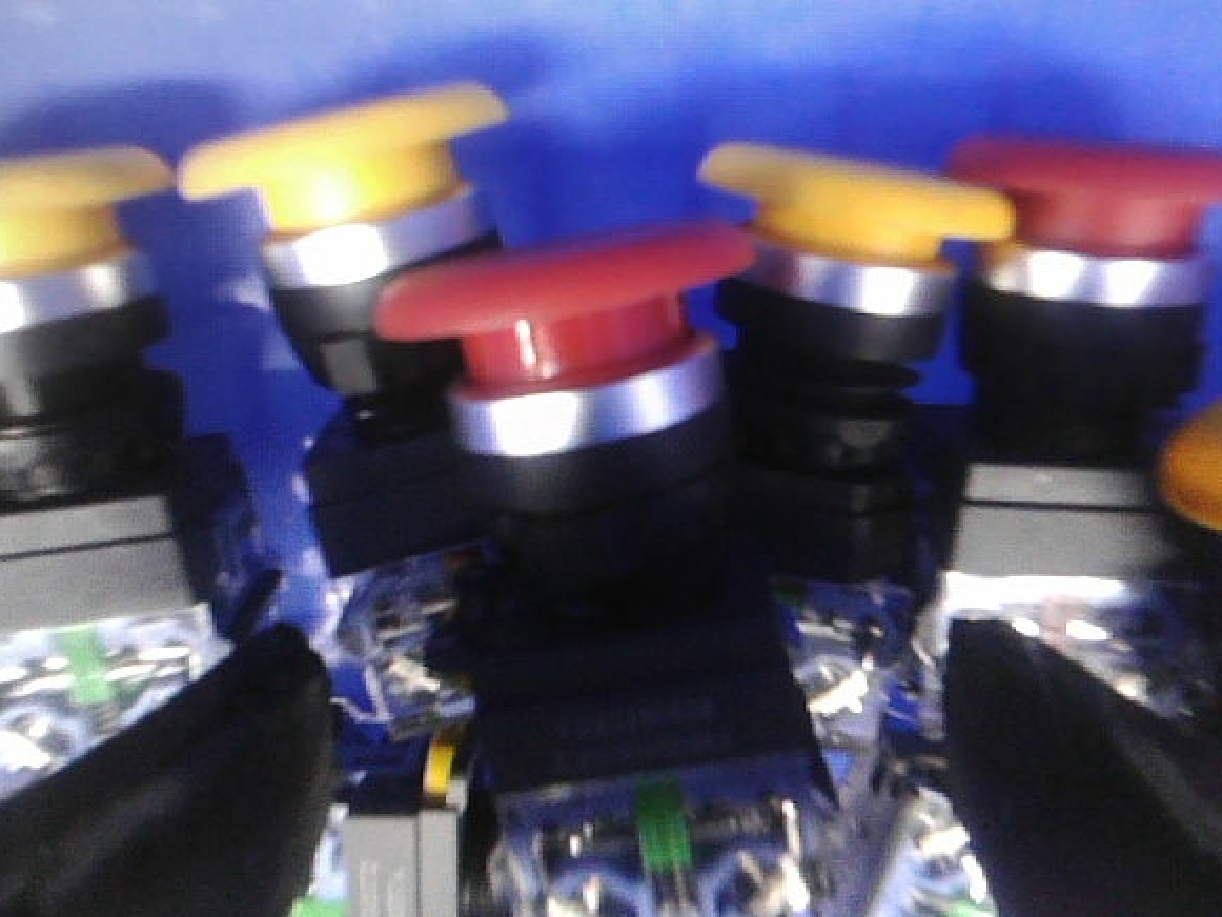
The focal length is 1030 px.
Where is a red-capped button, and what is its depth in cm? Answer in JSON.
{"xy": [1088, 198], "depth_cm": 11.1}
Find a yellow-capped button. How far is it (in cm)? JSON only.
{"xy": [373, 158], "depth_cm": 10.3}
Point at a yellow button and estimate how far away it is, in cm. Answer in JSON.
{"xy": [32, 215], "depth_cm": 10.4}
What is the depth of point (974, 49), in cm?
14.7
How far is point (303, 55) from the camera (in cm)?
14.7
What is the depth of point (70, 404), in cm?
11.2
